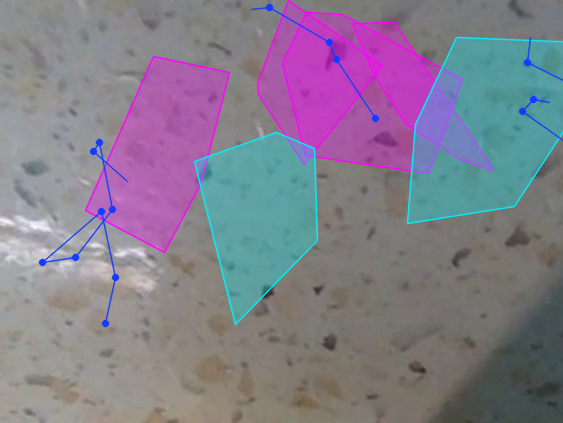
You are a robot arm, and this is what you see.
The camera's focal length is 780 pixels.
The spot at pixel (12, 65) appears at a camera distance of 7.7cm.
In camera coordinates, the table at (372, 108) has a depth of 7.4cm.
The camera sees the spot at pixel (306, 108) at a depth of 7.4cm.
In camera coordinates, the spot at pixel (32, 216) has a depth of 8.1cm.
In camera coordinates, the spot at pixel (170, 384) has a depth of 8.6cm.
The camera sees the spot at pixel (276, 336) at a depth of 8.3cm.
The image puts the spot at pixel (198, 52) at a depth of 7.4cm.
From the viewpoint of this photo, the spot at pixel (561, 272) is 7.6cm away.
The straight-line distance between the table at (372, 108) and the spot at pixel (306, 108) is 0.6cm.
